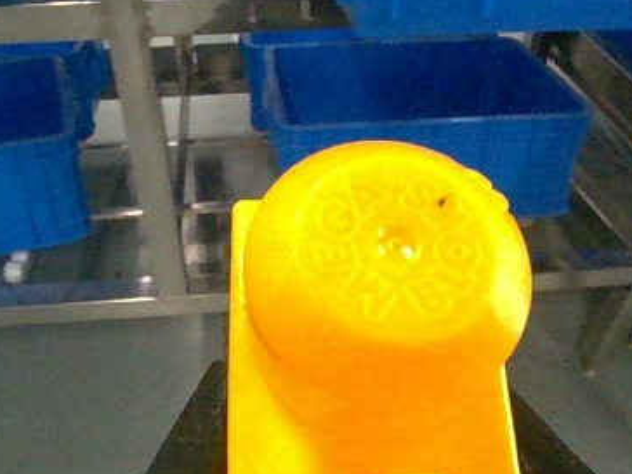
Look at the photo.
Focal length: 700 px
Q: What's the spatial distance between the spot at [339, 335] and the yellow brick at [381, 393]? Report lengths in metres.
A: 0.008 m
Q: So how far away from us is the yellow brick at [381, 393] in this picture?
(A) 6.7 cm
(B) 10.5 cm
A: A
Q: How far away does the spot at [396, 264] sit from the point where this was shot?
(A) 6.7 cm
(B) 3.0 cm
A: A
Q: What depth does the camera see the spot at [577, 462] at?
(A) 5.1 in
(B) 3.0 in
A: B
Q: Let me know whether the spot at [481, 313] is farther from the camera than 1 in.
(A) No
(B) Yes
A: B
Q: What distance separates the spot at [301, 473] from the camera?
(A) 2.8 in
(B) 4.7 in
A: A
